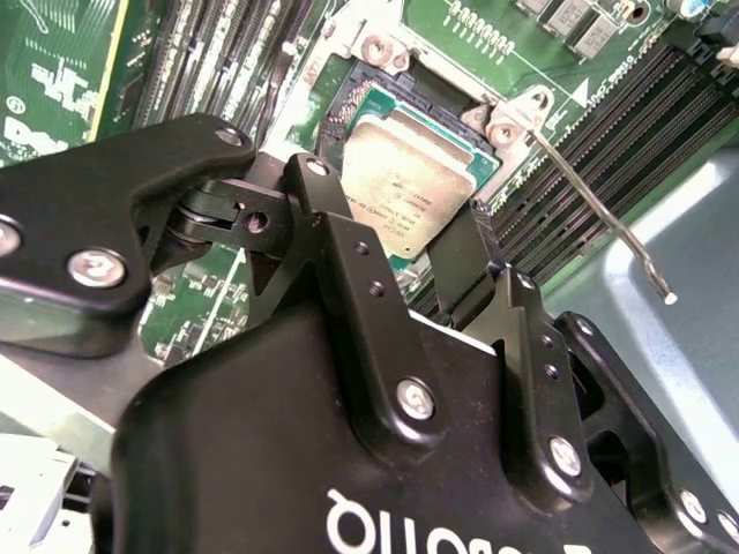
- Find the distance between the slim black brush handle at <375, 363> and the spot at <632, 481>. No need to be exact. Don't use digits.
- No slim black brush handle visible.
